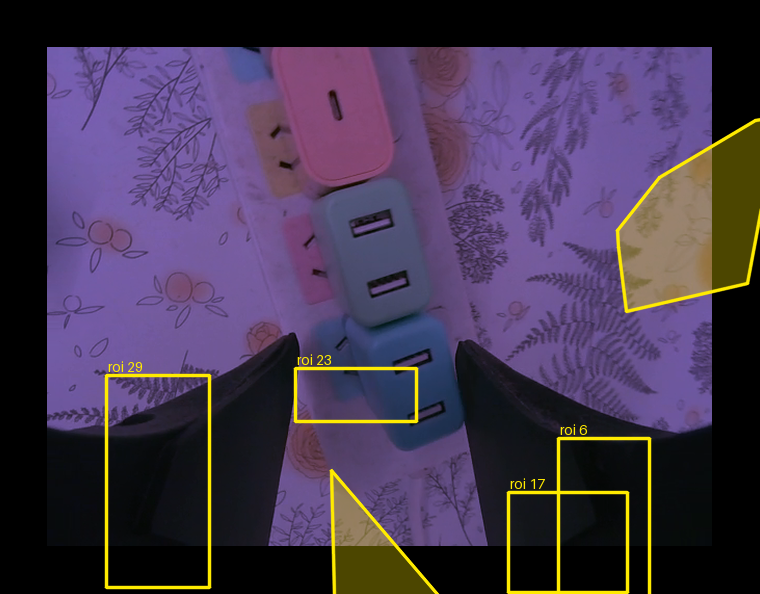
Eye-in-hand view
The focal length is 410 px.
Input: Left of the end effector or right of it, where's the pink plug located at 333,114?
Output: Left
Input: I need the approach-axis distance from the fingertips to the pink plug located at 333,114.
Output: 2.9 centimetres
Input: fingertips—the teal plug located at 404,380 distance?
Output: 2.9 centimetres
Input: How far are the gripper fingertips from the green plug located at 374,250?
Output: 4.6 centimetres
